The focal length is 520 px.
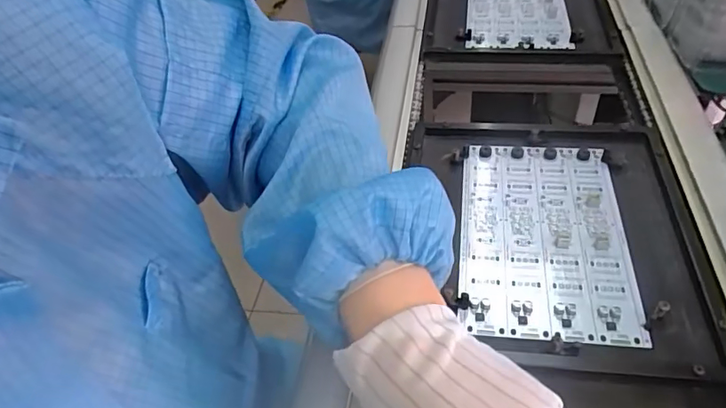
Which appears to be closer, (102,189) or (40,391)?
(40,391)

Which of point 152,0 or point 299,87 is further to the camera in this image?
point 299,87

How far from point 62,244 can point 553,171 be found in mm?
391

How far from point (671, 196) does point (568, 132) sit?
11.8 cm

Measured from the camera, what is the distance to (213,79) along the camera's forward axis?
0.977 feet

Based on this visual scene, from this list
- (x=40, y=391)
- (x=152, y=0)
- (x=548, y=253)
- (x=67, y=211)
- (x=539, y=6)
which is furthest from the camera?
(x=539, y=6)

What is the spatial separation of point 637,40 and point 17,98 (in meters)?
0.639

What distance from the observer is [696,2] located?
57.9 centimetres

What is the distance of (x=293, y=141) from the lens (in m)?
0.307

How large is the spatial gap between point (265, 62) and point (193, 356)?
0.173 m

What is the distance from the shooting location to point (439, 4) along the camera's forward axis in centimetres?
74.3

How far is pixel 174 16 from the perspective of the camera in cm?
28.8

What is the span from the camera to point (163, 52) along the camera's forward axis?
27.4 cm

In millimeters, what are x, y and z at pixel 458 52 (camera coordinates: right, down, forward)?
(117, -183, 627)

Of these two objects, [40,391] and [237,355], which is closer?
[40,391]

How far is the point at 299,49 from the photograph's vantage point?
344mm

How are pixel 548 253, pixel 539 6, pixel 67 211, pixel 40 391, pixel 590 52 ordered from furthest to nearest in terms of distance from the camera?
pixel 539 6
pixel 590 52
pixel 548 253
pixel 67 211
pixel 40 391

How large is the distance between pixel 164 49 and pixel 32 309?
0.459ft

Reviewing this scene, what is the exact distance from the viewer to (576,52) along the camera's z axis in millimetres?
612

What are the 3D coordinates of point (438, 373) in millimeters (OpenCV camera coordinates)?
(34, 77, 231)

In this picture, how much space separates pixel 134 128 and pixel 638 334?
33.2 cm

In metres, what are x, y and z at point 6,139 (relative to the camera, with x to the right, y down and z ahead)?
(-0.122, -0.022, 0.187)

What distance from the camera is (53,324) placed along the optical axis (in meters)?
0.213
